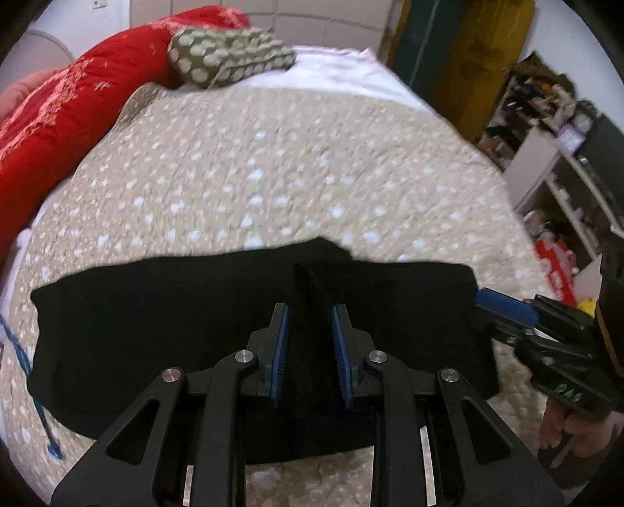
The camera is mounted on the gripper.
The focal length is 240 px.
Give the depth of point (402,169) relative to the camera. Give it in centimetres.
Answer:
Approximately 31.8 cm
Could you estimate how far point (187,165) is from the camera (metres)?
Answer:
Approximately 0.263 m
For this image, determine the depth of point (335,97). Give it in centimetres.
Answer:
Approximately 44.6 cm
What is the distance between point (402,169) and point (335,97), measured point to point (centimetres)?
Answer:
Approximately 26.8 cm
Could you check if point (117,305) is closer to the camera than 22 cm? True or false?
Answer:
True
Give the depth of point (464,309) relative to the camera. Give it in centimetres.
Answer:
Approximately 16.3 cm
